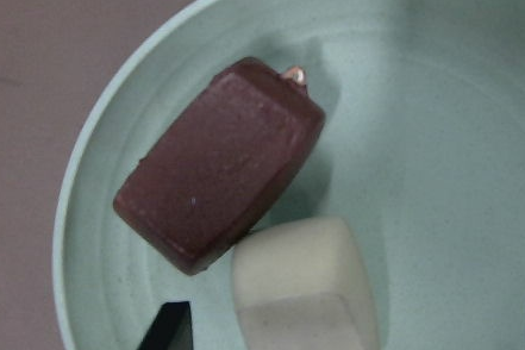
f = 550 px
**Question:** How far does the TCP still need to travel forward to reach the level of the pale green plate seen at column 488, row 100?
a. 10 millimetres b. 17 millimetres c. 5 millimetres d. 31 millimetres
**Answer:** d. 31 millimetres

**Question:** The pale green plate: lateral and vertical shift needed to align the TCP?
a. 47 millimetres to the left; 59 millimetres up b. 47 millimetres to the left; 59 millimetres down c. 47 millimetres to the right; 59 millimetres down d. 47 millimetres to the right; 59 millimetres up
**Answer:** d. 47 millimetres to the right; 59 millimetres up

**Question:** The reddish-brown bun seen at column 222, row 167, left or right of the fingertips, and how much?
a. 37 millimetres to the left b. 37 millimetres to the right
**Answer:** a. 37 millimetres to the left

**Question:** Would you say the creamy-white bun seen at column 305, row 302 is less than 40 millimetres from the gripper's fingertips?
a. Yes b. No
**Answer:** a. Yes

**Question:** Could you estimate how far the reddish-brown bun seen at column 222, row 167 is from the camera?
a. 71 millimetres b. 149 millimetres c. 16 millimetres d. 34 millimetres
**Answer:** b. 149 millimetres

